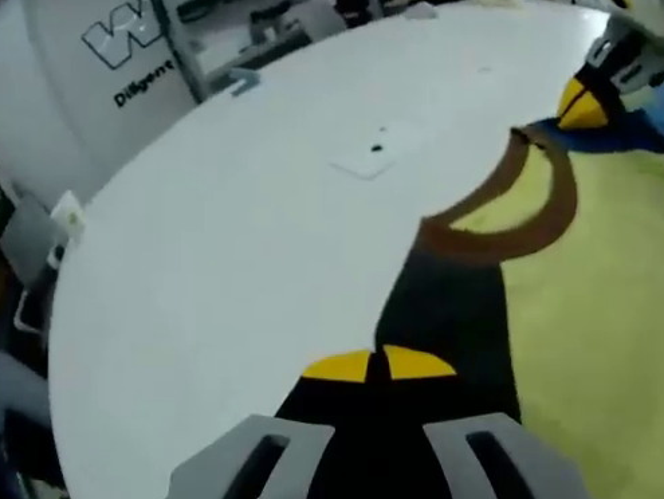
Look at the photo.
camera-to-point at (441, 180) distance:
22.5 cm
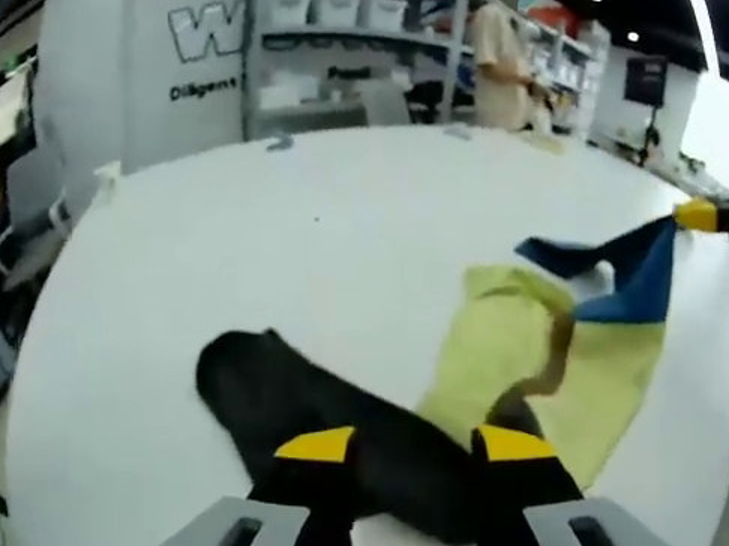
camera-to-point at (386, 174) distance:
50.7 cm
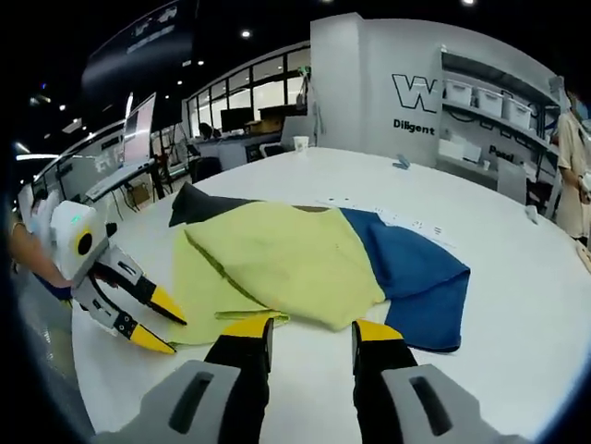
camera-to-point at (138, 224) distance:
46.1 cm
